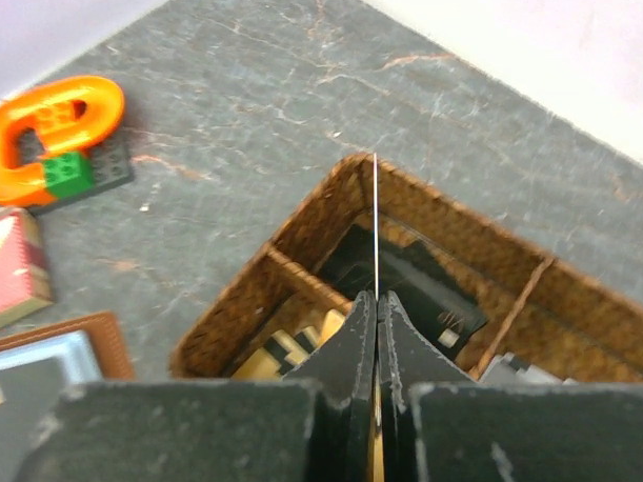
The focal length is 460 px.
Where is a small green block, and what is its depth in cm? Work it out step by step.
Pixel: (67, 174)
Edge pixels: (61, 155), (74, 195)
Size in pixels = √((74 - 61)² + (195 - 155)²) = 42 px
Real size ≈ 3.6 cm
Distance = focal length × real size / size in pixels = 460 × 3.6 / 42 = 39.4 cm
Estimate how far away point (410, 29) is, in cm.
48.6
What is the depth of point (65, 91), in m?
0.44
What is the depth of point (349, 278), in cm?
35.7
